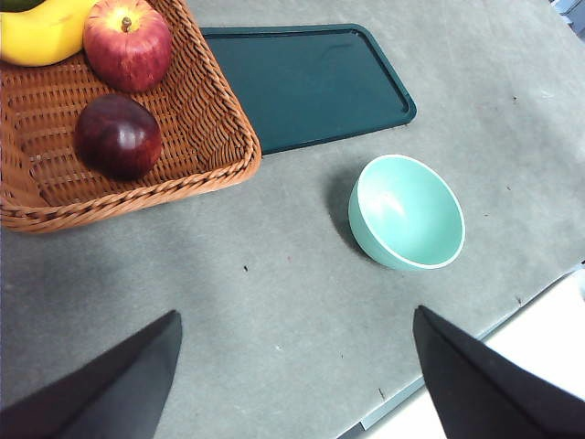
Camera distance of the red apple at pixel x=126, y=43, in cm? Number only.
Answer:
32.6
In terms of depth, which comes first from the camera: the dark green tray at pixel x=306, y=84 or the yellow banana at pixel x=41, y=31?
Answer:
yellow banana
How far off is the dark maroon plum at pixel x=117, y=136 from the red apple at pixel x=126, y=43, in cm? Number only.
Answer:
8.4
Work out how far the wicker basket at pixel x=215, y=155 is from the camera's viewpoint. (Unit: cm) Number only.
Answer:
36.7
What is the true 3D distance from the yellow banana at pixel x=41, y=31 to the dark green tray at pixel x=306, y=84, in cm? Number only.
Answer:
26.7
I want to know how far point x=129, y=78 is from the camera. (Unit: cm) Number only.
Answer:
34.5
